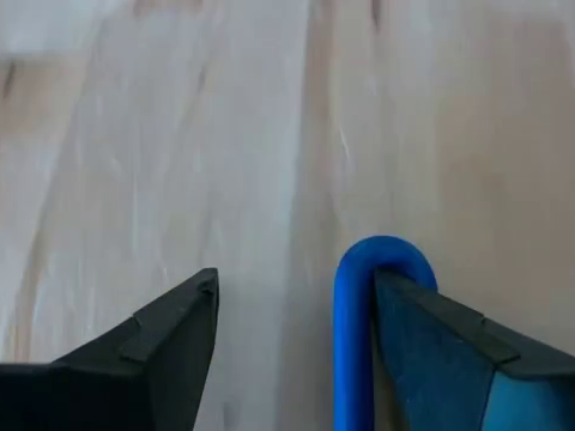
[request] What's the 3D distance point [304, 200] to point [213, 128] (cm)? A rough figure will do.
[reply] Around 4 centimetres.
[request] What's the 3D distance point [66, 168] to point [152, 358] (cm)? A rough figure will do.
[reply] Around 10 centimetres.
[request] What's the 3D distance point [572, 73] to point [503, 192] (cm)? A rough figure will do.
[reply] Around 5 centimetres.
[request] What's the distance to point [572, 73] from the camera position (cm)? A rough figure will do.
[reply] That's 13 centimetres.
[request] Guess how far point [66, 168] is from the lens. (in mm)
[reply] 135 millimetres, roughly.
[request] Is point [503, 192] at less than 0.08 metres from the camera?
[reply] nope
